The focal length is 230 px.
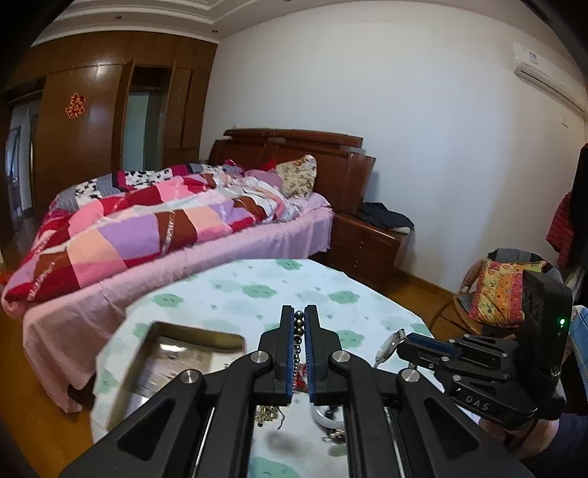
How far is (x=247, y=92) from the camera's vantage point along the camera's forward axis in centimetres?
226.1

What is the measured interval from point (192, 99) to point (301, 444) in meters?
3.80

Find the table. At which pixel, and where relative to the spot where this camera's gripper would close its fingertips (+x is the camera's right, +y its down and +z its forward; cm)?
[235,291], offset (-12.6, 4.3, 32.4)

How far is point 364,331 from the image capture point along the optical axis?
398mm

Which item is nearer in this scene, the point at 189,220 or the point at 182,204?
the point at 189,220

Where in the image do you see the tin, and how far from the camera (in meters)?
[162, 331], 0.293 meters

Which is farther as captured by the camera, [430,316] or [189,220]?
[430,316]

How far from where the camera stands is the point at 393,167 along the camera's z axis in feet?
5.27

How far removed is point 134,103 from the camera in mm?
2348

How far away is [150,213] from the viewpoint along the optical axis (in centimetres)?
82.5

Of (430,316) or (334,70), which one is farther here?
(334,70)

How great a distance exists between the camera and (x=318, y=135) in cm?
176.5

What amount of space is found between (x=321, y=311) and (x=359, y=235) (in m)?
1.20

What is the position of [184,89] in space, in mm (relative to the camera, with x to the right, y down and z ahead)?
(-1630, -2384, 2351)

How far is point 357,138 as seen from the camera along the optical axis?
158.4 centimetres

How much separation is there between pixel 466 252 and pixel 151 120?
443.3 centimetres

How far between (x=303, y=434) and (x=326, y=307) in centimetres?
26.7

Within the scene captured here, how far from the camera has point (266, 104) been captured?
2.15 meters

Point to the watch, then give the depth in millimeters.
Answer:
(390, 348), 187 millimeters

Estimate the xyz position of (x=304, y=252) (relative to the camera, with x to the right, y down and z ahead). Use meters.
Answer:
(0.049, -0.009, 1.459)

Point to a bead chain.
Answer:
(298,327)
